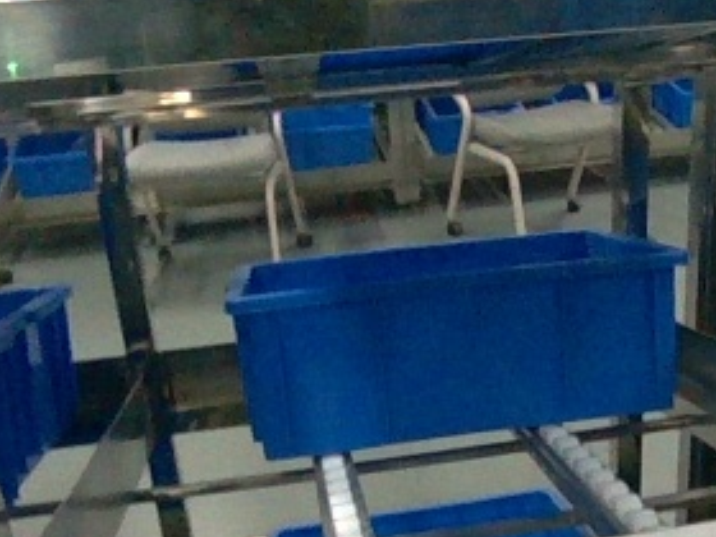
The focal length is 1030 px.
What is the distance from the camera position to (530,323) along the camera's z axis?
104.7 centimetres

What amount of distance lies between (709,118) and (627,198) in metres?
0.14

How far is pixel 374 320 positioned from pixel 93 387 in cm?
44.2

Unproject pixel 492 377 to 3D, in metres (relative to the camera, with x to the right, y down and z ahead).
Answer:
(0.140, 0.113, 1.053)

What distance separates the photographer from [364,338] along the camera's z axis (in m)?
1.03

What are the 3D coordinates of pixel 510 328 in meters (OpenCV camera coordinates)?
(0.157, 0.063, 1.046)

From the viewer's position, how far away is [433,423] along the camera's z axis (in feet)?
3.46

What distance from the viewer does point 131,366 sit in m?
1.28

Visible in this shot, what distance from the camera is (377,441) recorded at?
41.46 inches

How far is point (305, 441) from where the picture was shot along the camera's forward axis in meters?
1.05

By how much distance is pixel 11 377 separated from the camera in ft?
3.35

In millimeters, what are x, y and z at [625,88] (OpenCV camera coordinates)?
(335, -224, 1281)

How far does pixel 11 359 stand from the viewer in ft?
3.38

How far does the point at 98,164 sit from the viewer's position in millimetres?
1267
